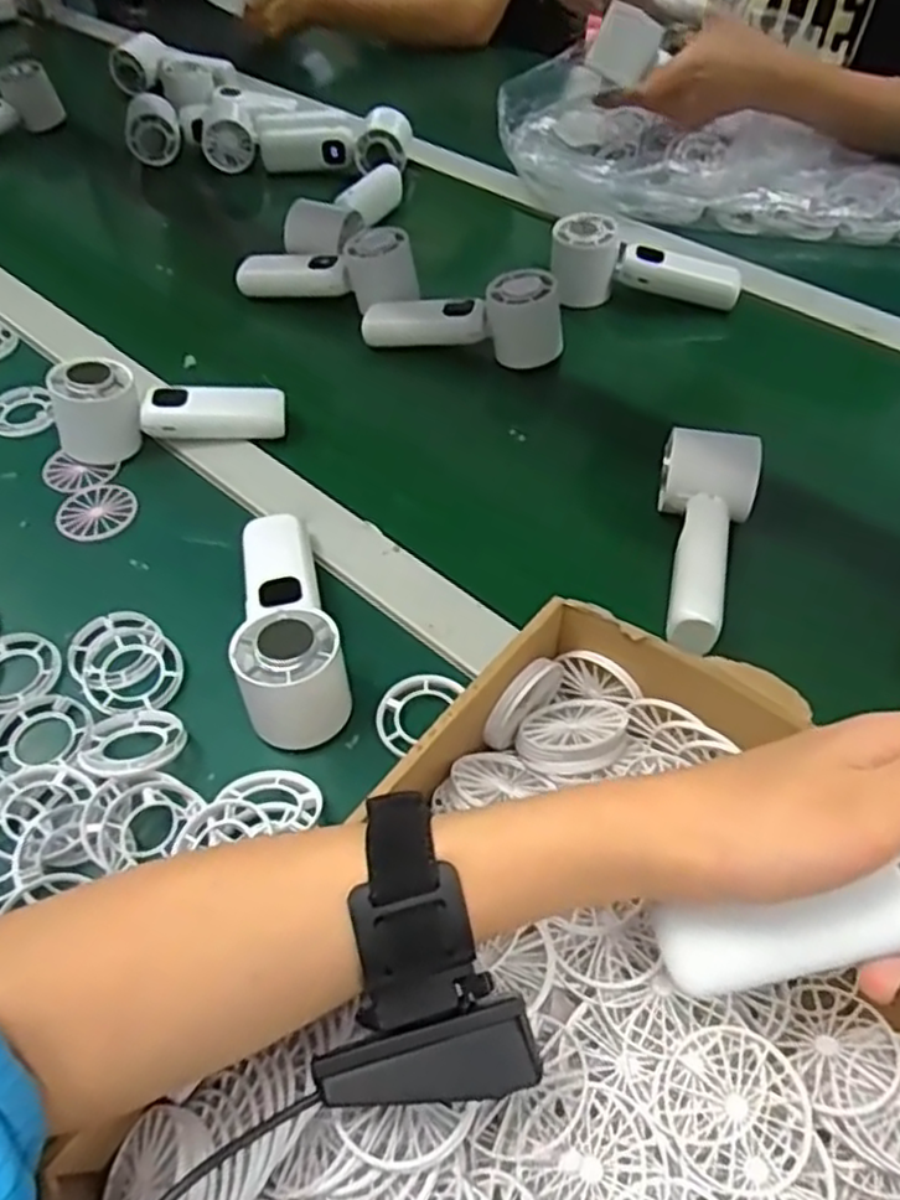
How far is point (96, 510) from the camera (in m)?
0.553
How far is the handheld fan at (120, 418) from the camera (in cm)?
57.9
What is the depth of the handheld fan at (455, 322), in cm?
65.1
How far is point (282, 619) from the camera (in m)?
0.433
